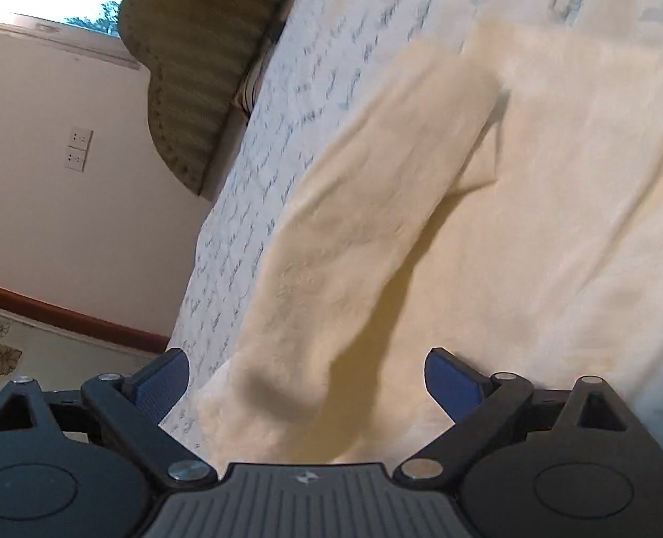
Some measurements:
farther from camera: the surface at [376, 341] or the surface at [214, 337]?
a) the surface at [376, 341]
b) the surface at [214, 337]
b
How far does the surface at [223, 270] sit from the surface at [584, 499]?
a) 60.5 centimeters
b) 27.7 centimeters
a
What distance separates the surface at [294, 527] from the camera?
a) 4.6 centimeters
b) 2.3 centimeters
a
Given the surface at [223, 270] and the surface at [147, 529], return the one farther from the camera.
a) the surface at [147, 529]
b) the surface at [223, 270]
b
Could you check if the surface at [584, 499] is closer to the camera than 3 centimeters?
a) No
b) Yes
a
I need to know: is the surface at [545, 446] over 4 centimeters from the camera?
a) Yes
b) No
a
